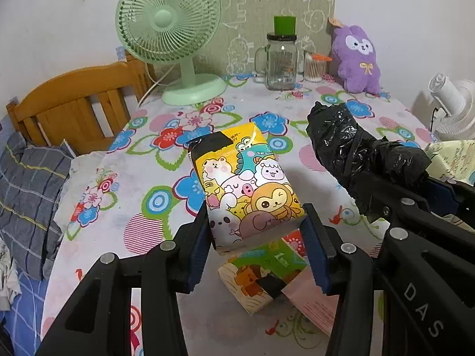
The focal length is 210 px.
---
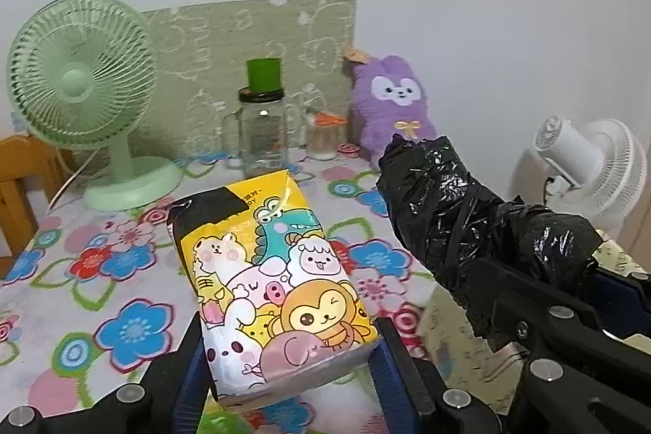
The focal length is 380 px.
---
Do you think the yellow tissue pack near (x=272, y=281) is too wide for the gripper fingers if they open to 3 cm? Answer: Yes
